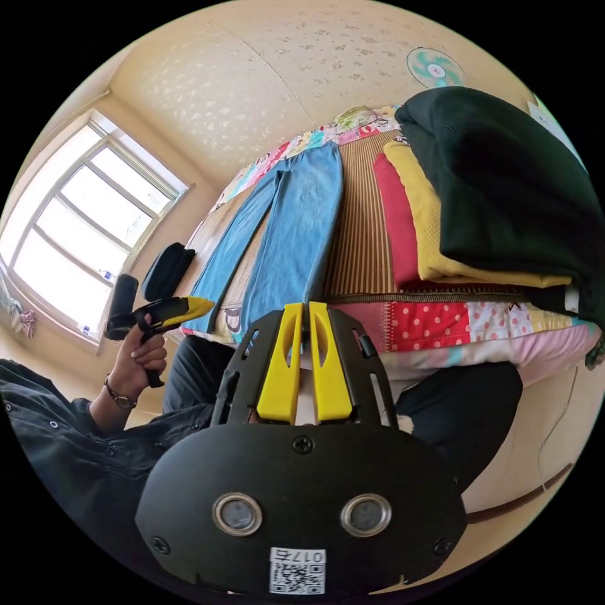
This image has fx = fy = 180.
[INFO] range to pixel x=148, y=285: 71.6 centimeters
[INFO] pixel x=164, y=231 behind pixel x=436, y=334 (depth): 109.6 centimeters
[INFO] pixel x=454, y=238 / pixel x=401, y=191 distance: 17.4 centimeters
